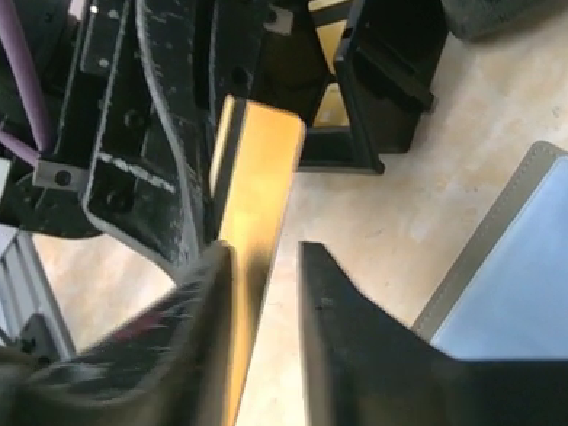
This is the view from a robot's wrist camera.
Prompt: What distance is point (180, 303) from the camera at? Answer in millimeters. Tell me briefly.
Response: Around 105 mm.

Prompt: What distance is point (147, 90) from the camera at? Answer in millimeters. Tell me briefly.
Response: Around 224 mm.

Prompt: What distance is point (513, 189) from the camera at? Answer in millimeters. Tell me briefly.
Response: Around 259 mm.

